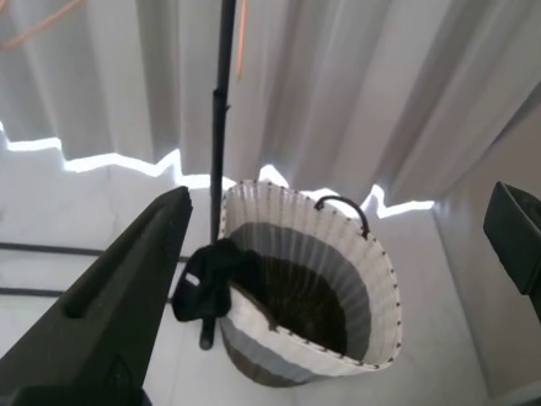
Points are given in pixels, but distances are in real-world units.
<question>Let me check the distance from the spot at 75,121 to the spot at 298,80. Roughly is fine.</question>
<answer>Just about 73 cm.</answer>
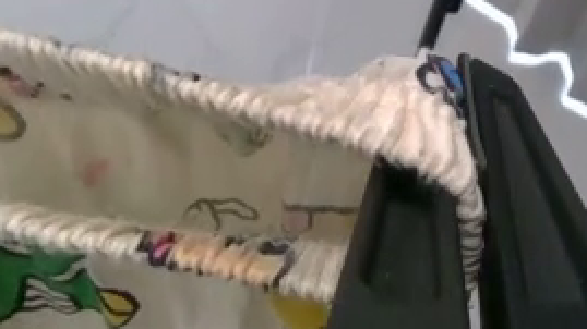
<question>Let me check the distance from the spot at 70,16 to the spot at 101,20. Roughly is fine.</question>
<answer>Just about 6 cm.</answer>
